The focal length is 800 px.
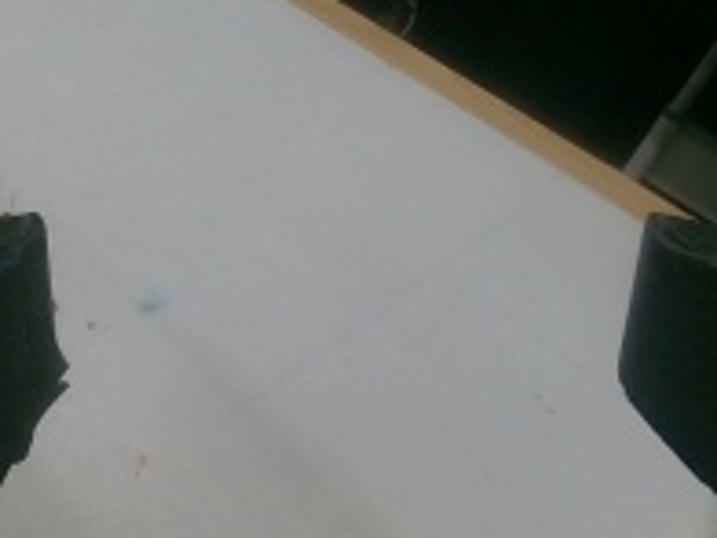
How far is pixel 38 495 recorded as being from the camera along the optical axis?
185mm

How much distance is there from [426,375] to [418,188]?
0.401 ft

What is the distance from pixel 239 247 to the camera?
11.35 inches

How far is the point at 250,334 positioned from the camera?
0.255 m

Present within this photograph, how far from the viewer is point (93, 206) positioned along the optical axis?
10.76 inches

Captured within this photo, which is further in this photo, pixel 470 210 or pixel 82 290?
pixel 470 210

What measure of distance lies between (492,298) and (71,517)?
0.192 metres

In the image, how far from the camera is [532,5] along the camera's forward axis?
5.868 feet

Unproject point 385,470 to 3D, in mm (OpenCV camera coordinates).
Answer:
(7, 58, 235)

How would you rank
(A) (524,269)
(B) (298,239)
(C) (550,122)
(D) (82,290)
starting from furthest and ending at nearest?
(C) (550,122) > (A) (524,269) > (B) (298,239) > (D) (82,290)

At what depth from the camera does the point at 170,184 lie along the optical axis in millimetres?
301

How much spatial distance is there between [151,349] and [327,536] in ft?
0.243

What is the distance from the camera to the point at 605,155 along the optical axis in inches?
69.41

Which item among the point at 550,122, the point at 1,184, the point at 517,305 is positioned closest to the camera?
the point at 1,184

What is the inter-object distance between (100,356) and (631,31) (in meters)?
1.651

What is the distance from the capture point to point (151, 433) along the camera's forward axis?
0.695ft

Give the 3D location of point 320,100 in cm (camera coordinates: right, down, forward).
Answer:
(-2.0, -8.6, 40.4)

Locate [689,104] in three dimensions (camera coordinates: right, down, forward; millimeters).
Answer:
(631, -319, 1587)

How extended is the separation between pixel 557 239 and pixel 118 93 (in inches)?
8.39

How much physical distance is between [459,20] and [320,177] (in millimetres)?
1681

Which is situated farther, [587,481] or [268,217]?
[268,217]

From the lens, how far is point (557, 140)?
0.525m

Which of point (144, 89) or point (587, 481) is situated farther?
point (144, 89)
